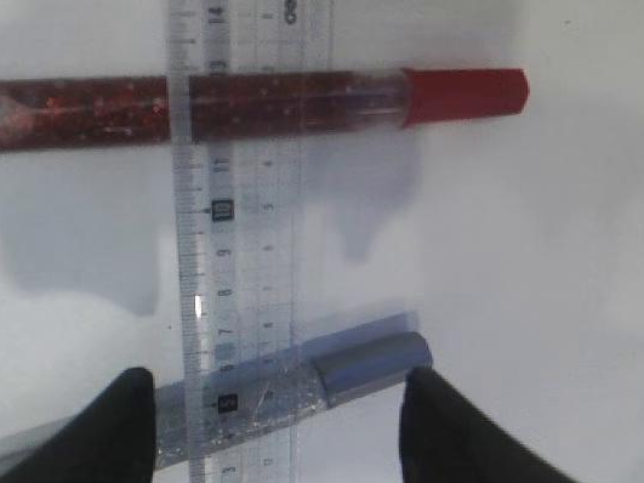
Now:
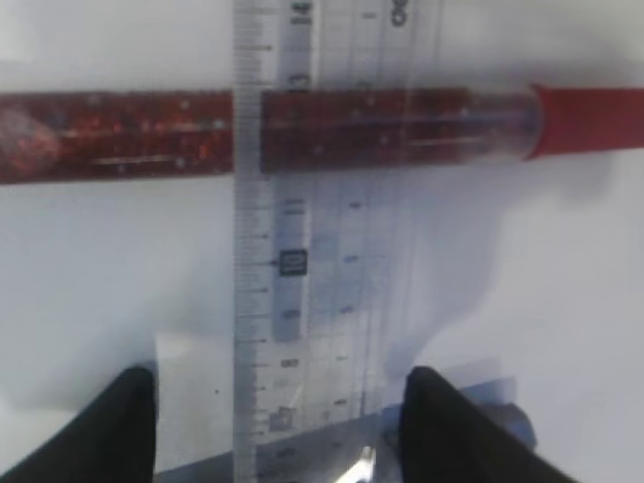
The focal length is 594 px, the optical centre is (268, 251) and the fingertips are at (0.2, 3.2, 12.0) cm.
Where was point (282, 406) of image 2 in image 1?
[221, 328]
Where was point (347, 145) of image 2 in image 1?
[257, 115]
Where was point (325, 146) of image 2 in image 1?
[241, 117]
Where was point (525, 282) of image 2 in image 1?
[416, 228]
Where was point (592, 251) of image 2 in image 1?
[469, 201]
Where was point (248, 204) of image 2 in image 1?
[183, 164]
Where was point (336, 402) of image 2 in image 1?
[265, 325]
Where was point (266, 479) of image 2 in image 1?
[211, 392]
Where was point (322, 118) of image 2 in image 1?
[237, 95]
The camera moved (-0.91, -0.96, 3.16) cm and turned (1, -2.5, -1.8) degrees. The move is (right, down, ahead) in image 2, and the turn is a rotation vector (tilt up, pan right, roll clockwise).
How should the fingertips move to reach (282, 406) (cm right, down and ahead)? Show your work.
Match in image 1: (221, 328)
Lens distortion: small
Corrected for the turn = (221, 328) rotated by (-1, 2.5, 1.8) degrees = (244, 337)
Shift in y = 337 - 406 = -69 px
Pixels from centre = 337 - 251 = 86 px
Depth = (focal length × move down - pixels from centre × move ahead) / shift = (594 × (-0.96) - 86 × 3.16) / (-69) = (-570.24 - 271.76) / (-69) = -842 / (-69) = 12.2 cm
Right of the camera = (x - centre x) × depth / focal length = (282 - 268) × 12.2 / 594 = 0.3 cm
Down from the camera = (y - centre y) × depth / focal length = (406 - 251) × 12.2 / 594 = 3.2 cm
From the fingertips = (right, down, depth) - fingertips = (0.3, 3.2, 12.2) - (0.2, 3.2, 12.0) = (0.1, 0.0, 0.2) cm
If I closed now, would that point be between the fingertips? yes
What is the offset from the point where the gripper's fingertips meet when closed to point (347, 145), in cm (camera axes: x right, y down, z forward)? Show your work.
Match in image 1: (257, 115)
Lens distortion: small
Corrected for the turn = (257, 115) rotated by (-1, 2.5, 1.8) degrees = (287, 126)
Shift in x = 287 - 347 = -60 px
Pixels from centre = 287 - 268 = 19 px
Depth = (focal length × move right - pixels from centre × move ahead) / shift = (594 × (-0.91) - 19 × 3.16) / (-60) = (-540.54 - 60.04) / (-60) = -600.58 / (-60) = 10.0 cm
Right of the camera = (x - centre x) × depth / focal length = (347 - 268) × 10.0 / 594 = 1.3 cm
Down from the camera = (y - centre y) × depth / focal length = (145 - 251) × 10.0 / 594 = -1.8 cm
From the fingertips = (right, down, depth) - fingertips = (1.3, -1.8, 10.0) - (0.2, 3.2, 12.0) = (1.1, -5.0, -2.0) cm
If I closed now, would that point be between the fingertips? no
